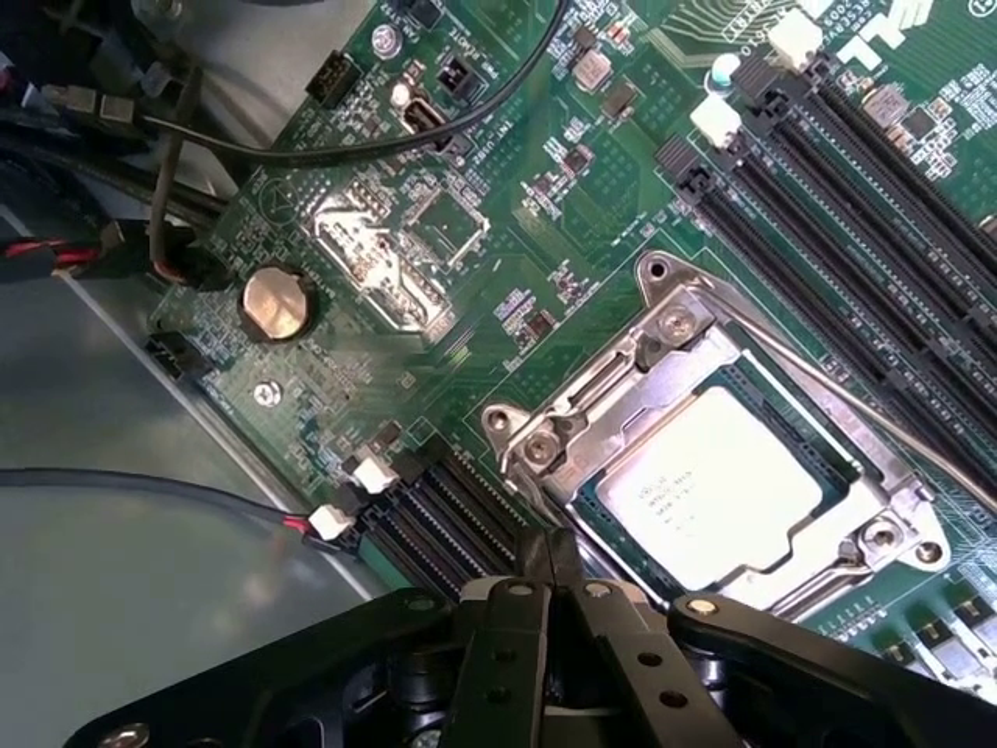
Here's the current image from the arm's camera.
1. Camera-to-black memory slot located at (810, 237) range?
about 13.8 centimetres
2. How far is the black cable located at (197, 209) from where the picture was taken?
about 18.3 centimetres
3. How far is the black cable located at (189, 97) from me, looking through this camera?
about 15.4 centimetres
